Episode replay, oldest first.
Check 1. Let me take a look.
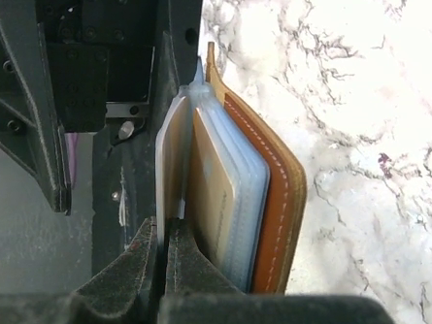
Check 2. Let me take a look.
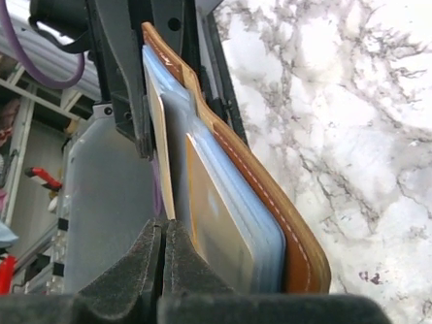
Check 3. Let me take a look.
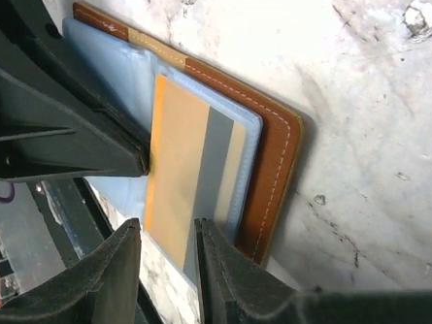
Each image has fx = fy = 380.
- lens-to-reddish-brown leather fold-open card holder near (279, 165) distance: 4.9 in
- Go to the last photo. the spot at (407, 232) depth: 4.1 in
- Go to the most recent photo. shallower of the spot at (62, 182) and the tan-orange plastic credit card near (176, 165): the tan-orange plastic credit card near (176, 165)
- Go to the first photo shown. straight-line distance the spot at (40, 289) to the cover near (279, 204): 20.8 in
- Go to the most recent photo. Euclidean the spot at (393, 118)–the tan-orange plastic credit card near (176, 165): 3.5 in
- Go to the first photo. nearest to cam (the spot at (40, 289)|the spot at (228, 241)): the spot at (228, 241)
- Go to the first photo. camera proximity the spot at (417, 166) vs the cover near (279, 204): the cover near (279, 204)
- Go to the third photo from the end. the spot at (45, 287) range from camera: 20.3 in
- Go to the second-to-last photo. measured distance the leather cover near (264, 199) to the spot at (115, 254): 24.7 in
